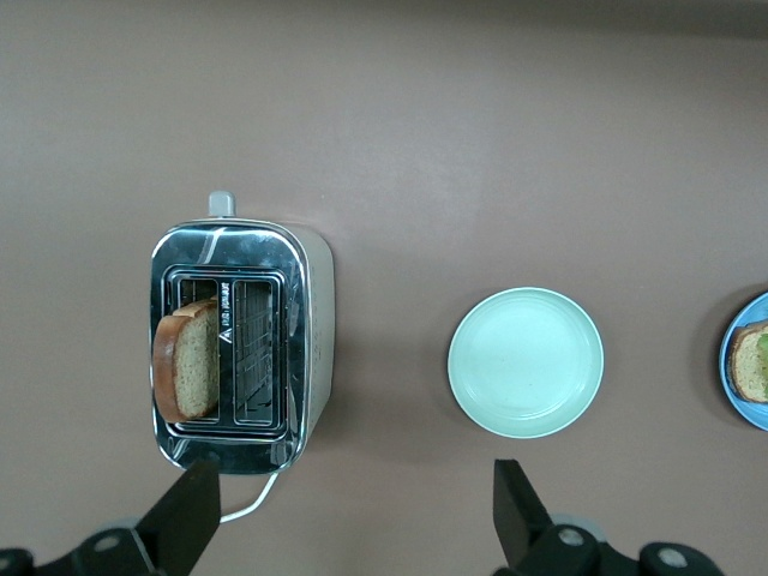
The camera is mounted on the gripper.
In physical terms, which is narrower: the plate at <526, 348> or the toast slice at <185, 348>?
The toast slice.

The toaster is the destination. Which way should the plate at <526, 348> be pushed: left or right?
Left.

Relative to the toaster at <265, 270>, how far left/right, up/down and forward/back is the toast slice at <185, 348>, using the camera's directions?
6.7 centimetres to the left, 7.0 centimetres down, 1.6 centimetres back.

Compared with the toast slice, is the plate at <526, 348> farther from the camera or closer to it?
Farther.

